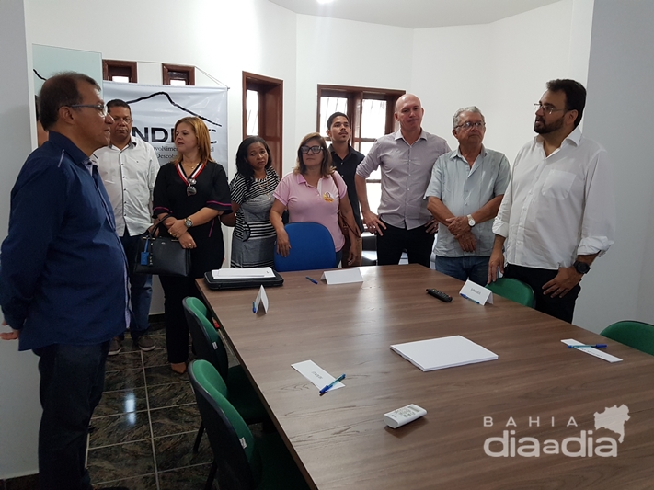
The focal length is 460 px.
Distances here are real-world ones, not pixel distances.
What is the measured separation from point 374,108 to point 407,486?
18.3 ft

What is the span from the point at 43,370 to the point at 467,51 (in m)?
5.66

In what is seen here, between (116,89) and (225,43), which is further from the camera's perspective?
(225,43)

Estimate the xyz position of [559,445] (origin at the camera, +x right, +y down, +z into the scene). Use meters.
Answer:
(0.53, 0.45, 1.05)

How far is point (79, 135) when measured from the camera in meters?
1.62

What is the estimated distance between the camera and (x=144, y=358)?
11.3ft

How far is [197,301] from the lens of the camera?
1985 millimetres

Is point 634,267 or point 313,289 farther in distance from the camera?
point 634,267

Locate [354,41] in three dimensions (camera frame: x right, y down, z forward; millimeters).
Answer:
(331, -2439, 5570)

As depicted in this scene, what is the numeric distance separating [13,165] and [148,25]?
260 cm

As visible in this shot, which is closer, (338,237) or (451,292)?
(451,292)

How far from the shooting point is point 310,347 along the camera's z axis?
1.60 metres

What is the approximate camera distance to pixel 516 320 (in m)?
1.91

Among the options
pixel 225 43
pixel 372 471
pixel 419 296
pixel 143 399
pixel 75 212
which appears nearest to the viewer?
pixel 372 471

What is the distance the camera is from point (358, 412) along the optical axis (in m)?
1.19

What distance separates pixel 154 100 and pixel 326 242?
204cm

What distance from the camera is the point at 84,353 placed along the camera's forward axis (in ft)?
5.32

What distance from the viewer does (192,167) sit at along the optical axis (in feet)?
9.87

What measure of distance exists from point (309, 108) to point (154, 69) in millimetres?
1916

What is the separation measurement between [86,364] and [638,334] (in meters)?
2.02

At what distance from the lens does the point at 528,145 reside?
8.22ft

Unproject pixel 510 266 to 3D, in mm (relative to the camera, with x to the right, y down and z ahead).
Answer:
(983, 114, 2494)

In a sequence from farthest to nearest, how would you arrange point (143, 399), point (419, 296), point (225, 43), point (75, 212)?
point (225, 43) → point (143, 399) → point (419, 296) → point (75, 212)
